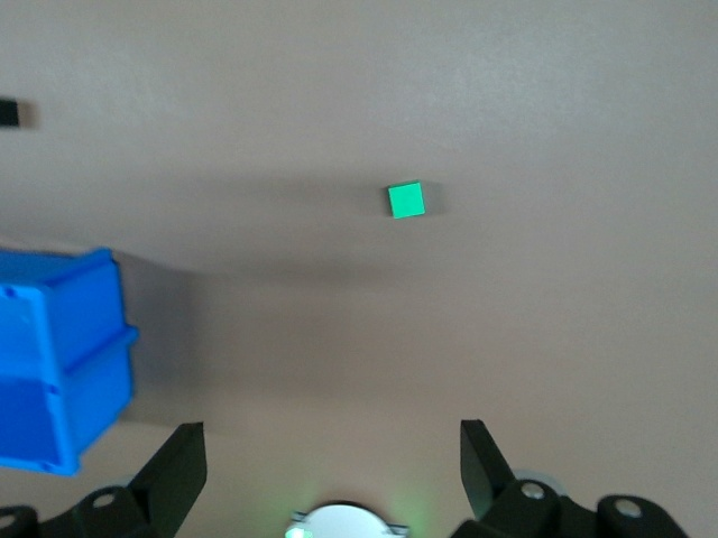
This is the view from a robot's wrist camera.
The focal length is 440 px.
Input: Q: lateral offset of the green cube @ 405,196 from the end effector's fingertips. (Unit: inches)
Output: Roughly 2.5 in right.
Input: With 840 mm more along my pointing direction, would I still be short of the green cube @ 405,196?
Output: No
